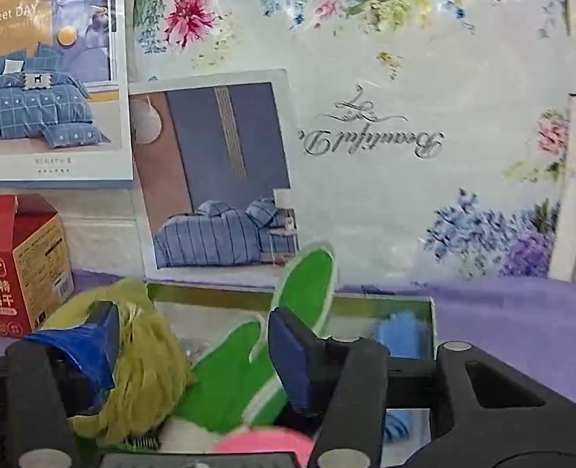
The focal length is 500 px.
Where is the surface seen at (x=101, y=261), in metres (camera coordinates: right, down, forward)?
(-0.230, 0.037, 0.603)

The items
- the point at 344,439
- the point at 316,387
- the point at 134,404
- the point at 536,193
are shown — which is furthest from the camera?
the point at 536,193

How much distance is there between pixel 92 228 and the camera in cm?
58.9

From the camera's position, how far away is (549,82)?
1.550 ft

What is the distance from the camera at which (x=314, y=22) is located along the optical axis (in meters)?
0.47

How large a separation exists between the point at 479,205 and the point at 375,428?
1.624 feet

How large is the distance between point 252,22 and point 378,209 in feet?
0.76

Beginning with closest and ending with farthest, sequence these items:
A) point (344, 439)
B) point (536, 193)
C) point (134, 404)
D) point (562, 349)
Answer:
point (344, 439) → point (134, 404) → point (562, 349) → point (536, 193)

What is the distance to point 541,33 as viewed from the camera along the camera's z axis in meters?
0.45

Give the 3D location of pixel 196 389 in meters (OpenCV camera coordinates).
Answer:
(-0.064, 0.114, 0.356)

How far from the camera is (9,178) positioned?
0.55 m

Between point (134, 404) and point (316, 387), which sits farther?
point (134, 404)

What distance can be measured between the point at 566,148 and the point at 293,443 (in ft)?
1.47

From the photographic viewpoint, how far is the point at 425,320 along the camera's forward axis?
441 mm

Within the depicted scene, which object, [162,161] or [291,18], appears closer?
[291,18]

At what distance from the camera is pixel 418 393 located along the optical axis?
91mm

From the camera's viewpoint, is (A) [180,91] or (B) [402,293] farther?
(B) [402,293]

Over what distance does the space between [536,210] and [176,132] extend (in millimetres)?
403

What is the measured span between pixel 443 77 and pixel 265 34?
18.3 cm

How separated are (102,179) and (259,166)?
17.4 centimetres

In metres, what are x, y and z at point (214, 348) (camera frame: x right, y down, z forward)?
(-0.059, 0.096, 0.414)

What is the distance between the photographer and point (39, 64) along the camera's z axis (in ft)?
1.65

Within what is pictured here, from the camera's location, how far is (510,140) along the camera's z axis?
1.624 feet
